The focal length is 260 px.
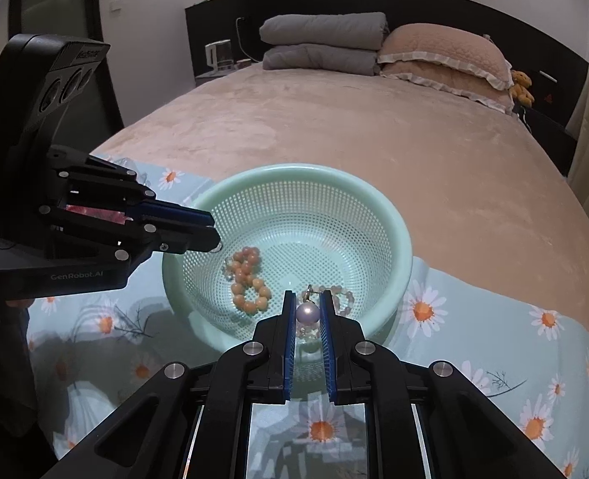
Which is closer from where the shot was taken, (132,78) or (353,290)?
(353,290)

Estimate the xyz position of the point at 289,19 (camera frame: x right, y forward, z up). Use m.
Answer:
(-0.037, 0.938, 1.103)

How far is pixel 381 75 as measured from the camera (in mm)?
993

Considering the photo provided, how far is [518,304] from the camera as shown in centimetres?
20.4

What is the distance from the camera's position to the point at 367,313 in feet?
0.524

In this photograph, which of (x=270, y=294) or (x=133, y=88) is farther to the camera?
(x=133, y=88)

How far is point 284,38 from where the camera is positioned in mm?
1001

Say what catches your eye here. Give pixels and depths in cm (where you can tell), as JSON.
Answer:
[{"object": "pale pink bead bracelet", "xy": [343, 296]}, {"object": "orange bead bracelet", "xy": [247, 279]}, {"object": "mint mesh basket", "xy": [399, 233]}, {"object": "pearl earring", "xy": [308, 313], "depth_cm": 11.3}]

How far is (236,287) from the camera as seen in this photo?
0.805 feet

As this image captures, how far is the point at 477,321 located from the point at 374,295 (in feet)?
0.394

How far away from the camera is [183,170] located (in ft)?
1.363

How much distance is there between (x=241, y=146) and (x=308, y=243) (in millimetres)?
275

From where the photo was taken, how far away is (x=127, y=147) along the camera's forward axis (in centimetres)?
56.6

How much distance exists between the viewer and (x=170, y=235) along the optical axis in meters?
0.132

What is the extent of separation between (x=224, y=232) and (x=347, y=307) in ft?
0.497

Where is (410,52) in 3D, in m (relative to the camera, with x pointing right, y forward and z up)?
(0.524, 0.854, 0.854)

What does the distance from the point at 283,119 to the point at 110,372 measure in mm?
575

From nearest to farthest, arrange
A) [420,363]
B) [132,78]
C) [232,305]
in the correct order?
[420,363] → [232,305] → [132,78]
